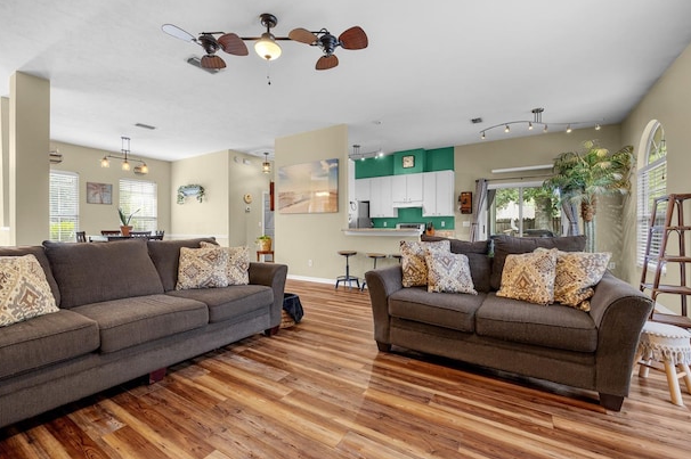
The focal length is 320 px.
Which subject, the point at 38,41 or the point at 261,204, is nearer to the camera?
the point at 38,41

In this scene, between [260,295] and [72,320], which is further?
[260,295]

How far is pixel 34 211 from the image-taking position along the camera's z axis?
3892 millimetres

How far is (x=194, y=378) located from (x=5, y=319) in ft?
3.62

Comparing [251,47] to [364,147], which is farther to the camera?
[364,147]

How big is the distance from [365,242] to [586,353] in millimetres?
3903

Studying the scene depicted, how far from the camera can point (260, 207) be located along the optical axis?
28.0 feet

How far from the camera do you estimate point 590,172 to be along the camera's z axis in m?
5.08

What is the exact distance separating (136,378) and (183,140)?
226 inches

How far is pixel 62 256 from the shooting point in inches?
95.2

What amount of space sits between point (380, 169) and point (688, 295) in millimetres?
5965

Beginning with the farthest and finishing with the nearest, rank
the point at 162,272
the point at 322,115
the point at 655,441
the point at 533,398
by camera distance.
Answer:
1. the point at 322,115
2. the point at 162,272
3. the point at 533,398
4. the point at 655,441

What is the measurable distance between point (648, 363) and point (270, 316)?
117 inches

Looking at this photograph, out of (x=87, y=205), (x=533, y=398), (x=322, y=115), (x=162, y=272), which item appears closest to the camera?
(x=533, y=398)

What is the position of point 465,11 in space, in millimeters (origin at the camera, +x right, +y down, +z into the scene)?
(994, -1798, 2662)

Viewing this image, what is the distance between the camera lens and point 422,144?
7.06m

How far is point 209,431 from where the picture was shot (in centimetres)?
173

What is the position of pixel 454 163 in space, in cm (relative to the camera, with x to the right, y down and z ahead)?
(243, -148, 722)

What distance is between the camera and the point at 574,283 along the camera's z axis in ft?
7.68

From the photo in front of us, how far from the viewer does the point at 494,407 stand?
1.94 m

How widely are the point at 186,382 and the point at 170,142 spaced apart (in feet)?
20.1

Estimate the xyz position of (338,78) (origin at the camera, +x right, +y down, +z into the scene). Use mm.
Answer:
(-87, -1812, 3868)

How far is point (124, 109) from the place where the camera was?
198 inches
